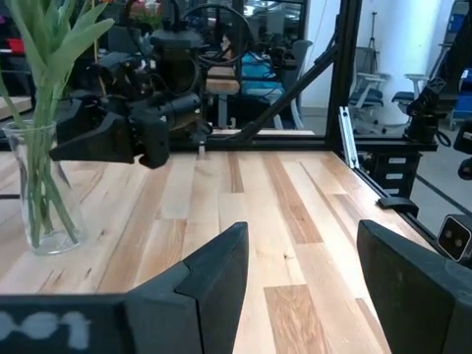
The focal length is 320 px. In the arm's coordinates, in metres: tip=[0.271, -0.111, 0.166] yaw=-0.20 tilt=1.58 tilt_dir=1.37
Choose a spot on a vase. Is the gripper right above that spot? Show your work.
Vase: pixel (55, 229)
Going straight down, the gripper lands: below the picture
Gap right in the picture ≈ -0.250 m
Gap up in the picture ≈ 0.223 m
Picture right, in the arm's axes = (cos(yaw), sin(yaw)) = (cos(-0.20), sin(-0.20)) = (0.980, -0.199)
Picture up, in the arm's axes = (-sin(yaw), cos(yaw)) = (0.199, 0.980)
Move = gap right · picture right + gap up · picture up = -0.250 · (0.980, -0.199) + 0.223 · (0.199, 0.980) = (-0.201, 0.268) m
Target = tip + move = (0.271, -0.111) + (-0.201, 0.268) = (0.070, 0.157) m
Distance to move = √((-0.201)² + 0.268²) = 0.335 m
Lined up (within 0.02 m)? 0.335 ≥ 0.02, so no
